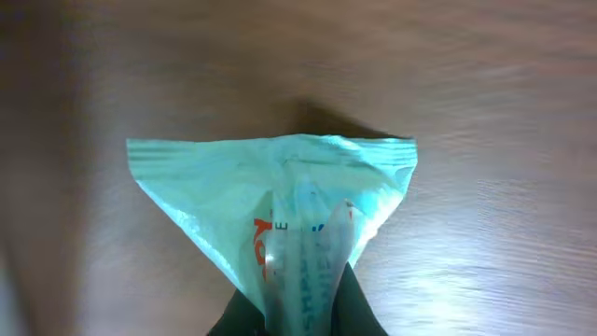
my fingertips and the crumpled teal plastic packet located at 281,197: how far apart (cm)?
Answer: 3.0 cm.
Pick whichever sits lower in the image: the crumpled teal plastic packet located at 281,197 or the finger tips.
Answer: The finger tips.
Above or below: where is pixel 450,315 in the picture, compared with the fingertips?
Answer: Below.
